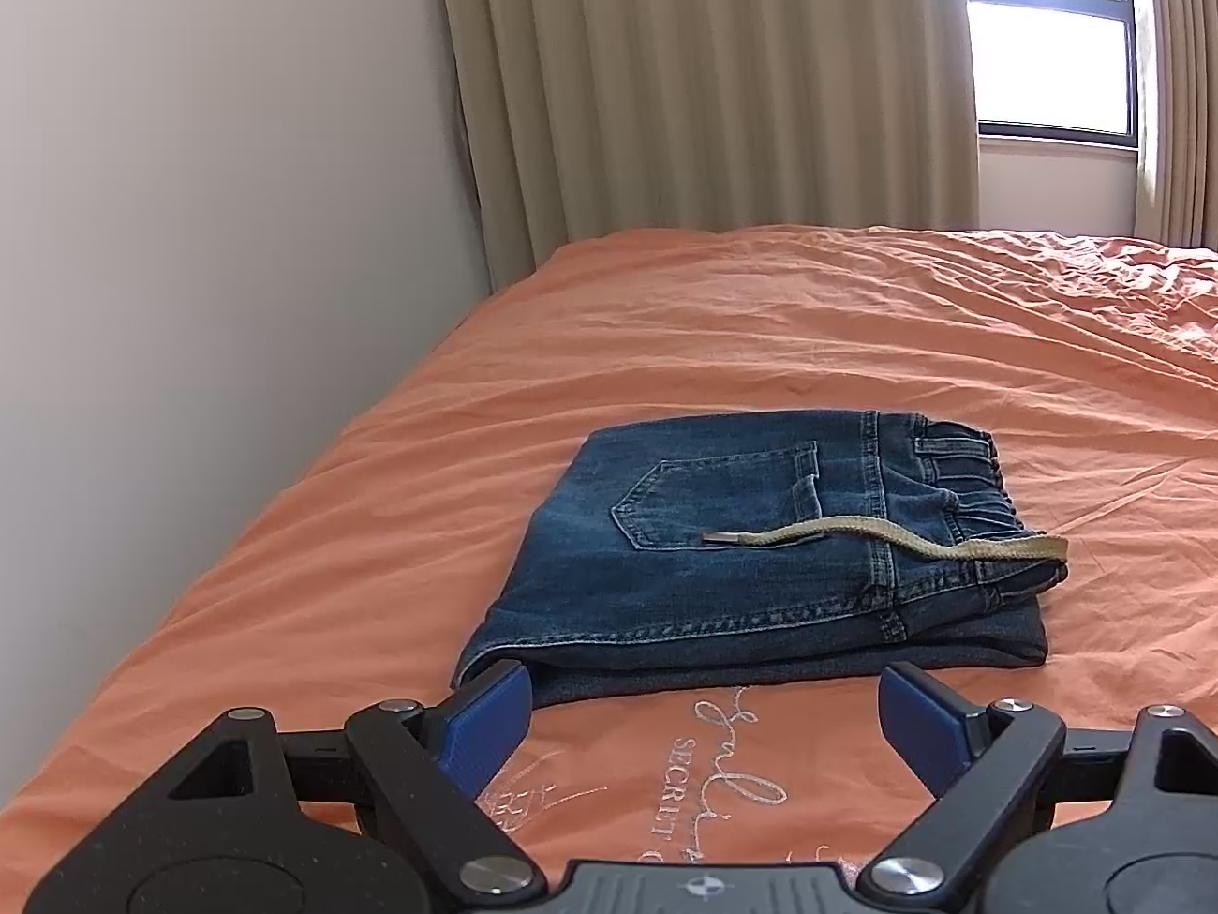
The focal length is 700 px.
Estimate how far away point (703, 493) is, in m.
0.479
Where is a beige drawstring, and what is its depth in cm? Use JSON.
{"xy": [889, 535], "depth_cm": 38.2}
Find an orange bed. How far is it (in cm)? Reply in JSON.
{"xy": [1123, 404], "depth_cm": 60.0}
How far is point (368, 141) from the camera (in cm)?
130.7
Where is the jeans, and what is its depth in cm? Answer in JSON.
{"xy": [758, 554], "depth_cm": 39.1}
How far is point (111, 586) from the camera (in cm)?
70.5
